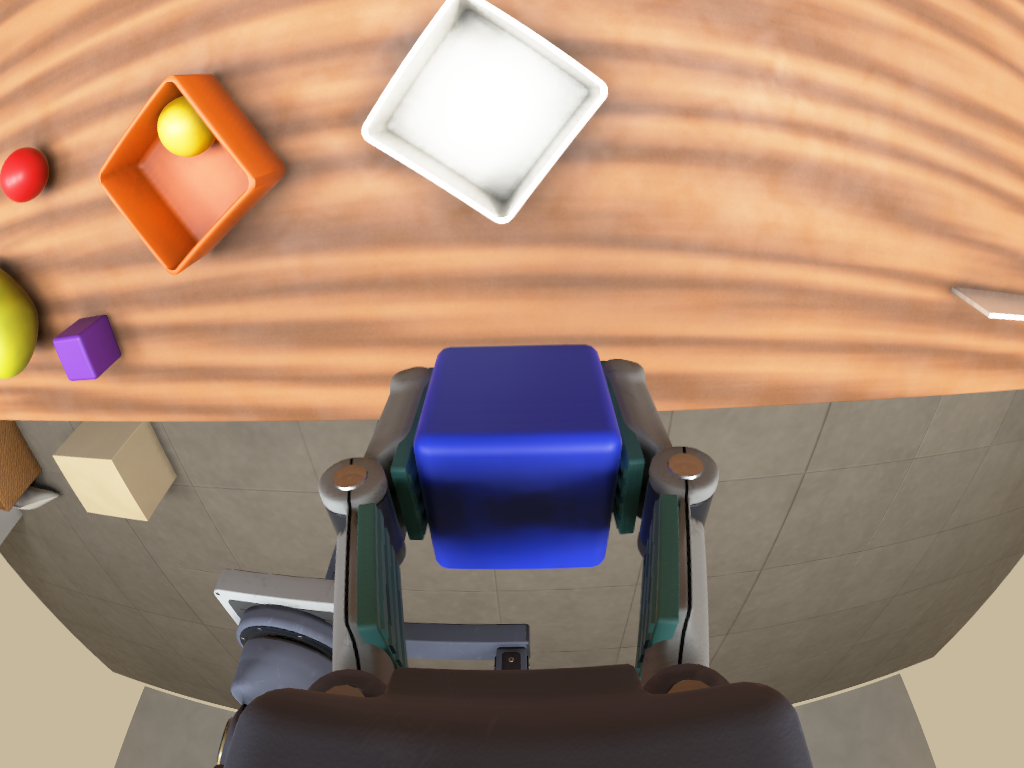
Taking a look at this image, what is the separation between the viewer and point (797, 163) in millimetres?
290

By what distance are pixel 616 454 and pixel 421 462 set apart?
41 millimetres

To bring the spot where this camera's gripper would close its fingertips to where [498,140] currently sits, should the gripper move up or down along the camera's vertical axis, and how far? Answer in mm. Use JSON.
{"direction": "up", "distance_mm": 163}

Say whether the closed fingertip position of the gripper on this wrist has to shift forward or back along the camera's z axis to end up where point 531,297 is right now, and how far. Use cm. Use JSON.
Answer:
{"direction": "forward", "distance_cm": 21.4}

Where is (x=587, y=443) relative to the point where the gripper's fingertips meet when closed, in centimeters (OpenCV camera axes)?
(1.4, 0.1, -3.4)

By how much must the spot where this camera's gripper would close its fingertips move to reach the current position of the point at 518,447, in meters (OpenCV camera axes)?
(0.000, 0.001, -0.033)

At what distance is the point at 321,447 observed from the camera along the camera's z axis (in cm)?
159.4

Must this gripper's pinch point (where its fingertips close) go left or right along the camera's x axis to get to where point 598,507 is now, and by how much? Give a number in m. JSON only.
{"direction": "right", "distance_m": 0.018}

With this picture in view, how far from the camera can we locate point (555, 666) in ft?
7.971

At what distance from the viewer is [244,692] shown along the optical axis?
0.358 meters

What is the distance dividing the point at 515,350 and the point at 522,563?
56 mm

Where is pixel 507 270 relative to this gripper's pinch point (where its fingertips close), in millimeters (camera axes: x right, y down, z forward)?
(-5, -89, 203)

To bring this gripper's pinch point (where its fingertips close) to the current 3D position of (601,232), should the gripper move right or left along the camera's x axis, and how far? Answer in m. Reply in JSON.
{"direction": "right", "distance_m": 0.058}

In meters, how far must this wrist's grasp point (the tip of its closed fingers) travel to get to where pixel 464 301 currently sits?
0.230

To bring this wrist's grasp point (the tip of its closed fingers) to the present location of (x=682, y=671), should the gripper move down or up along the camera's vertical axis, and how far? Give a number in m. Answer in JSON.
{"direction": "down", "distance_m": 0.030}

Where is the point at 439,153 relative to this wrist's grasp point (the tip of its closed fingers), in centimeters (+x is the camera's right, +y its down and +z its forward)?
(-4.7, -15.7, 15.6)

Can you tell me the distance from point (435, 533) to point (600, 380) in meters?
0.054

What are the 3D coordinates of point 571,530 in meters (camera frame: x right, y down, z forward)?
(0.014, 0.035, 0.115)

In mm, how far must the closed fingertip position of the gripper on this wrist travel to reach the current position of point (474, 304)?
229

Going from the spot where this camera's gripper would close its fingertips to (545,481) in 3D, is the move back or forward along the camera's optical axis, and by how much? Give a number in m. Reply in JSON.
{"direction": "back", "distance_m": 0.029}
